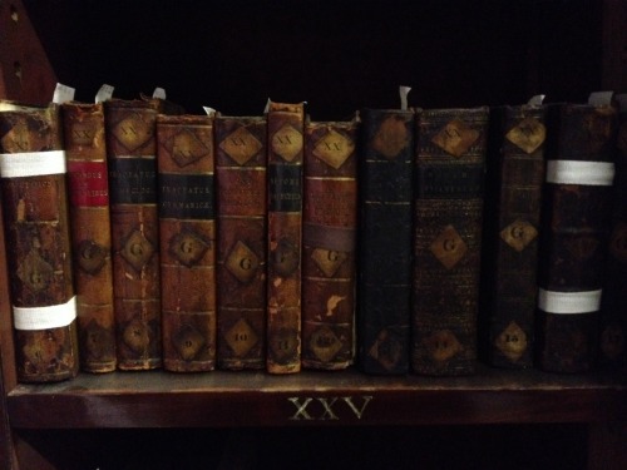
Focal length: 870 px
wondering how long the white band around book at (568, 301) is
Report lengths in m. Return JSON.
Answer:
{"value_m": 0.048}
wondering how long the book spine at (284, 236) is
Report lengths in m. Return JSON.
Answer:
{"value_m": 0.204}
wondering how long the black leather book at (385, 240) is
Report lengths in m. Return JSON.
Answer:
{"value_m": 0.202}
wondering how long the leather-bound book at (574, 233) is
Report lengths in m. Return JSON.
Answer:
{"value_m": 0.204}
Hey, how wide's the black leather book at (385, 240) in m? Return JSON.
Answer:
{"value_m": 0.038}
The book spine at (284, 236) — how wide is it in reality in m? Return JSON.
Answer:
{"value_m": 0.025}
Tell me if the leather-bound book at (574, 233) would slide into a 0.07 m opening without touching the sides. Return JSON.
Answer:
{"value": true}
